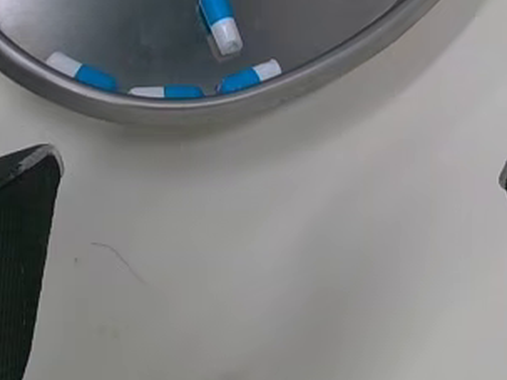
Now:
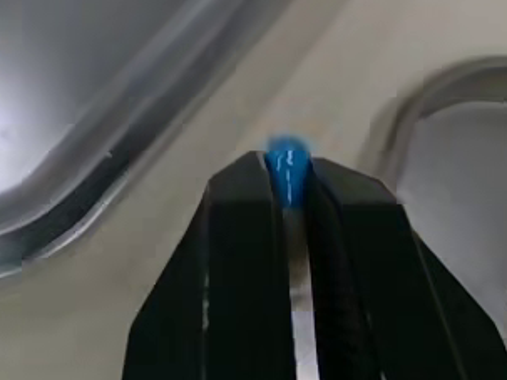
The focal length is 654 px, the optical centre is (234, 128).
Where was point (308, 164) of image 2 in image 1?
on the gripper
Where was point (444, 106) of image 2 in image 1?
out of view
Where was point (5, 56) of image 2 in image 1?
out of view
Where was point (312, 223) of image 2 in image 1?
on the gripper
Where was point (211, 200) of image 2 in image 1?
on the gripper
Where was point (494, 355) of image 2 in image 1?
on the gripper
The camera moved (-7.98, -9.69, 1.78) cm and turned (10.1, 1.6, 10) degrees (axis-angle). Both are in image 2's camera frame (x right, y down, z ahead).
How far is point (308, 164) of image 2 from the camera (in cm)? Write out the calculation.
Match in image 1: it moves with the camera, so can't triangulate
Estimated depth ≈ 9.9 cm
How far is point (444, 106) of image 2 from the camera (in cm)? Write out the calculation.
Match in image 1: out of view, so can't triangulate
Estimated depth ≈ 19.4 cm
